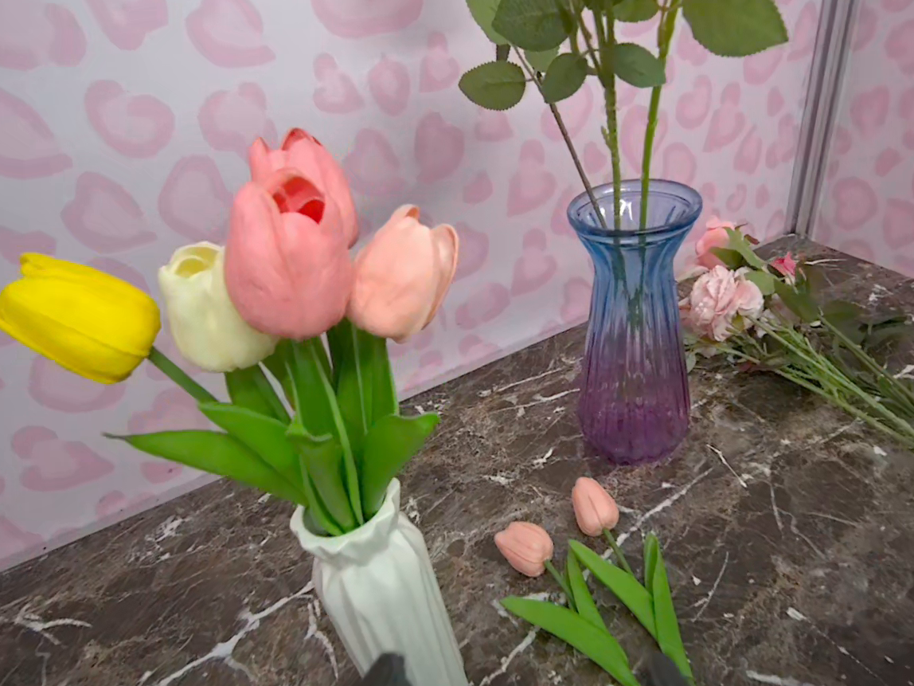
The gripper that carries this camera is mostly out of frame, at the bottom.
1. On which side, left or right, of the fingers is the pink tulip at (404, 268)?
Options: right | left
left
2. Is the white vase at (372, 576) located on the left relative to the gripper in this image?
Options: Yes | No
Yes
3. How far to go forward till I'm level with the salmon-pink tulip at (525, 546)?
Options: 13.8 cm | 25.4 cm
25.4 cm
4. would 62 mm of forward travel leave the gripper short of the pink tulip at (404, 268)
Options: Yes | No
Yes
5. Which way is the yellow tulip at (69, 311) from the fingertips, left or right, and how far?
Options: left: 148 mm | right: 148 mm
left: 148 mm
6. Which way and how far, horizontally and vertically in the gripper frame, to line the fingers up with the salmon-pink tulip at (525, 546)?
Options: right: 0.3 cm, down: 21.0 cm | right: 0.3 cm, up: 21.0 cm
right: 0.3 cm, down: 21.0 cm
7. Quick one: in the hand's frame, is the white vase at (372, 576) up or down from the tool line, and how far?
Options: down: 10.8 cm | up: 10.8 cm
down: 10.8 cm
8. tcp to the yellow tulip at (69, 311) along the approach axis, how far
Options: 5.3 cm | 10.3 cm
10.3 cm
